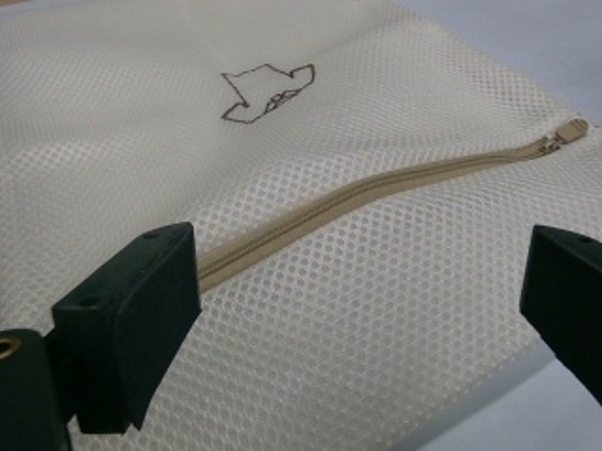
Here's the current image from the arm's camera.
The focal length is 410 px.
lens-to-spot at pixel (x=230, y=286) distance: 156 millimeters
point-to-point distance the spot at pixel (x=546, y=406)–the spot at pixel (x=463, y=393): 32 millimeters
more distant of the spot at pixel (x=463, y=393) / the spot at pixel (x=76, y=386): the spot at pixel (x=463, y=393)
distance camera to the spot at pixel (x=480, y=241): 164 millimeters
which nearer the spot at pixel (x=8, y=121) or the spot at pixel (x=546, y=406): the spot at pixel (x=546, y=406)
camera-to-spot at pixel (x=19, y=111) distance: 251 millimeters
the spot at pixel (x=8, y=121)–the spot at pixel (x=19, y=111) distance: 9 millimeters
